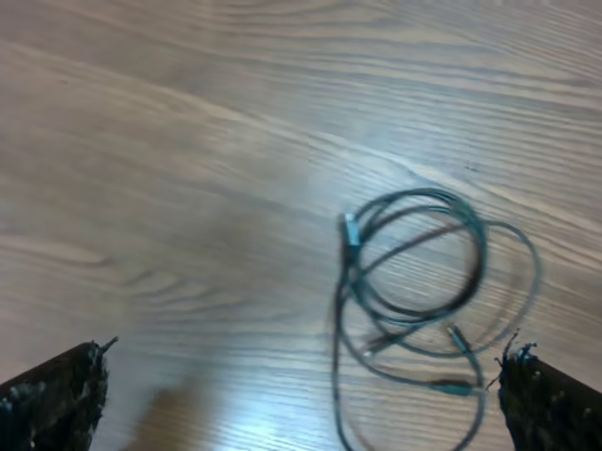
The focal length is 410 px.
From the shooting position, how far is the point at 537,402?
8.0 cm

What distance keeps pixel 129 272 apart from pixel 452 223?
0.300 meters

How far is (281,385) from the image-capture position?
38.1 centimetres

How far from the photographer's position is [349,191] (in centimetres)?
37.3

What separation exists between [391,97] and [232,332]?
26.2cm

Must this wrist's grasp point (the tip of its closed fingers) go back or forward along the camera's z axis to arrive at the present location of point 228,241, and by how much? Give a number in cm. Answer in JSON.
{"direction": "forward", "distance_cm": 28.0}

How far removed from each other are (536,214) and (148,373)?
392 millimetres

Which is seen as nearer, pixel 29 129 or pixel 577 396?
pixel 577 396

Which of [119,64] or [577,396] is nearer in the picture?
[577,396]

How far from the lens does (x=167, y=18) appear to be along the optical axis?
36.6 cm

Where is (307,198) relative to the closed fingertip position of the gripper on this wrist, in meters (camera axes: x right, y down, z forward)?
(0.005, -0.058, 0.278)

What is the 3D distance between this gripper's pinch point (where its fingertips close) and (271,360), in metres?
0.301

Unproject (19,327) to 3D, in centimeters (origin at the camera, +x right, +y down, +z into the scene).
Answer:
(-25.9, 9.4, 37.8)

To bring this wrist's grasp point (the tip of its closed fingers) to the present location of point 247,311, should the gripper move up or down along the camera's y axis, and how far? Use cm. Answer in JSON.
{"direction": "down", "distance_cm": 4.5}

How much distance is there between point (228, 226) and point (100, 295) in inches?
5.27

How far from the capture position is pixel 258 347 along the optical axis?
38.0 centimetres

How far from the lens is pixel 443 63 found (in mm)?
369

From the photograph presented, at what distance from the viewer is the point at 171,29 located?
14.41 inches

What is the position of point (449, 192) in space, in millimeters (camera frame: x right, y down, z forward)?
(138, -31, 374)

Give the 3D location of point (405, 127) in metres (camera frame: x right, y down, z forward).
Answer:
(0.096, -0.090, 0.371)

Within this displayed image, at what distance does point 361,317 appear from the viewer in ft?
1.242

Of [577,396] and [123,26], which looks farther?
[123,26]

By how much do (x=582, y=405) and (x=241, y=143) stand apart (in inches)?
13.25

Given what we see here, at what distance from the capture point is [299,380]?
1.250ft

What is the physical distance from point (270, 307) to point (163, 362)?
0.112 metres
